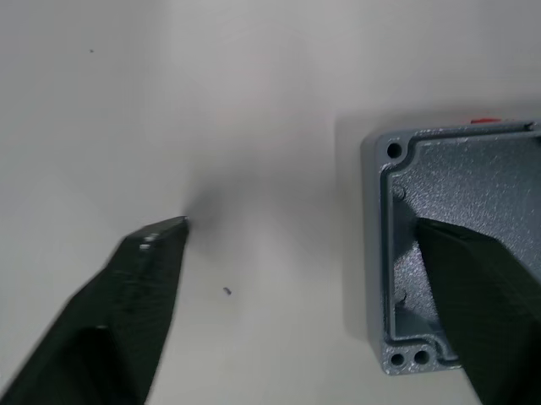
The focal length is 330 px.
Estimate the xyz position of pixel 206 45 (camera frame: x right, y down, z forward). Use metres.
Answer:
(-0.019, -0.046, 0.098)

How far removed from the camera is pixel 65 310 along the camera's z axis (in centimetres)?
6.1

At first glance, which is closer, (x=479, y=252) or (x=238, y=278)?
(x=479, y=252)

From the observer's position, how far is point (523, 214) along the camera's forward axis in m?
0.097

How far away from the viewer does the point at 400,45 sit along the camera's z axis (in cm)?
9.9

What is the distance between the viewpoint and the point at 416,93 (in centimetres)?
10.1

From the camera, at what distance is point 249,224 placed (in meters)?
0.106

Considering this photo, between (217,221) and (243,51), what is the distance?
0.052m

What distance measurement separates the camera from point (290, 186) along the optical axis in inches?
4.12

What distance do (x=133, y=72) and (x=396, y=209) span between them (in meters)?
0.087

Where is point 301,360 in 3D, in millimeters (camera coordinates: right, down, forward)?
(10, 55, 114)

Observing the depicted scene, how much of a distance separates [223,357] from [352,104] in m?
0.093

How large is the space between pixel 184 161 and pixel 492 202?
9.3 cm

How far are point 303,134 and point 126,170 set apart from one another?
56mm

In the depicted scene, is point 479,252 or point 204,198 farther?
point 204,198

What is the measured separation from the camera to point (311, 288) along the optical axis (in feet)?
0.362

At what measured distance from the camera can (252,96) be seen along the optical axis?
0.101 metres

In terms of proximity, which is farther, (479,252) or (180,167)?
(180,167)

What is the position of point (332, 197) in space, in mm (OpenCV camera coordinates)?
(19, -1, 105)

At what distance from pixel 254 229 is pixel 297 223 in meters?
0.014

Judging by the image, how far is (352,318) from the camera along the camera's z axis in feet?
0.368
